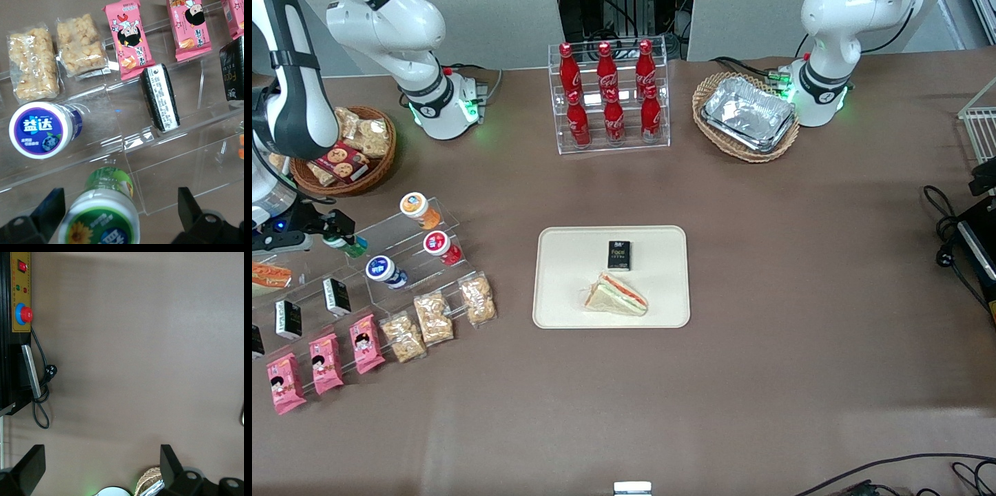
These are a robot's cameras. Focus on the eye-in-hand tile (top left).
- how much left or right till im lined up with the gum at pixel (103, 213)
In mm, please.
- 11 millimetres to the left, more or less.
